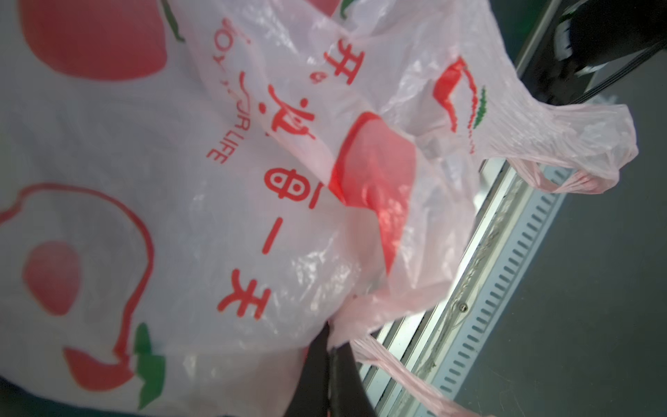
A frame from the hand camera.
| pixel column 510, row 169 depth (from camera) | 267 mm |
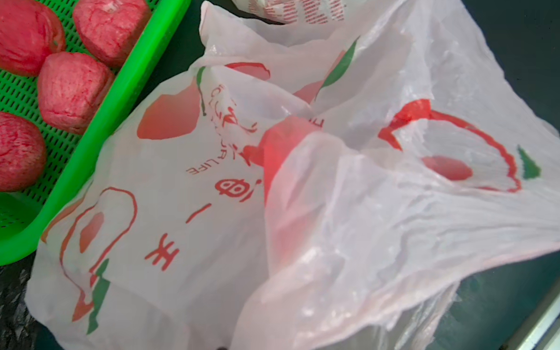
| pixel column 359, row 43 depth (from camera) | 149 mm |
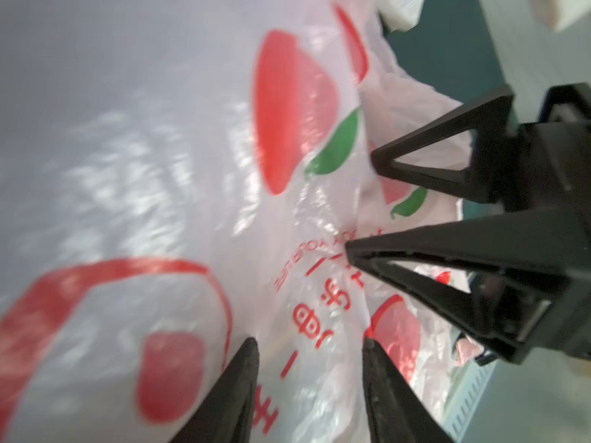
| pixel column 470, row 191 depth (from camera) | 148 mm |
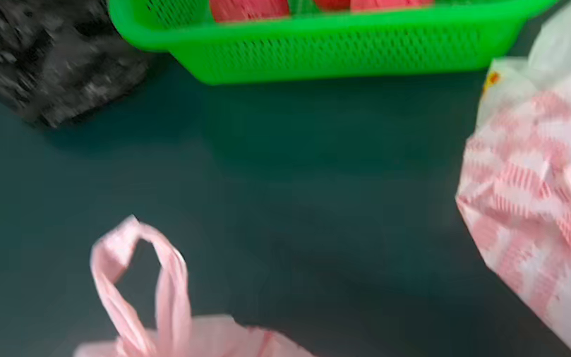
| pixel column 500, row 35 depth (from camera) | 385 mm |
